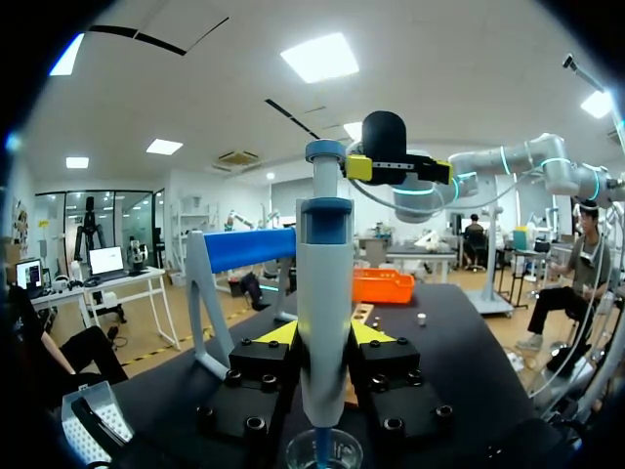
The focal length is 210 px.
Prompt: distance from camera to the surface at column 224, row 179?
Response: Roughly 500 centimeters.

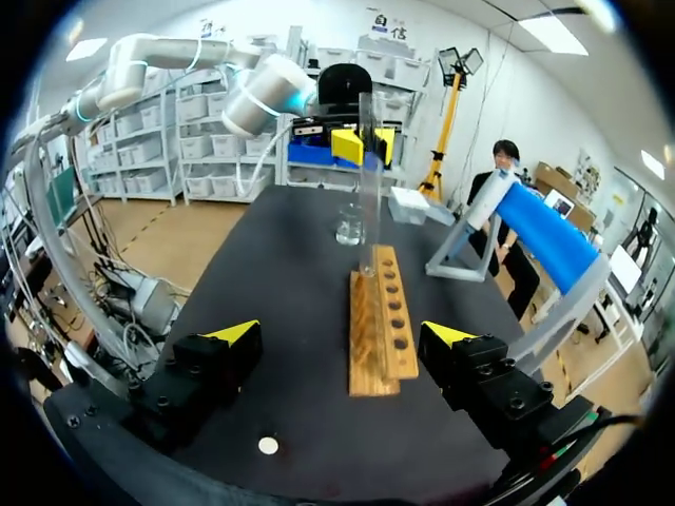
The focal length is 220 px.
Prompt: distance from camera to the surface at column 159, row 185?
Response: Roughly 210 centimeters.

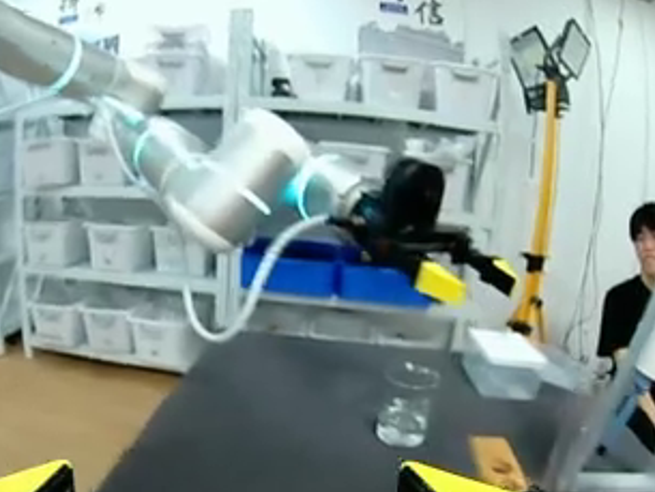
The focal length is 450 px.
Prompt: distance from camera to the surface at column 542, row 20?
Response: Roughly 227 centimeters.

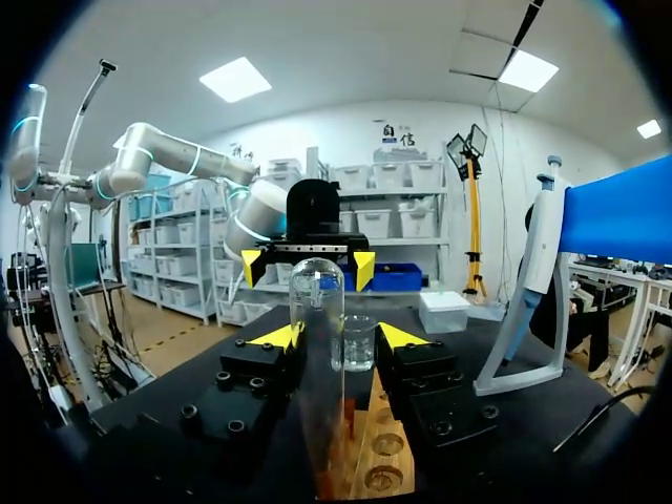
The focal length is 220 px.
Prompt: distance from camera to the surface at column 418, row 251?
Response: Roughly 223 centimeters.

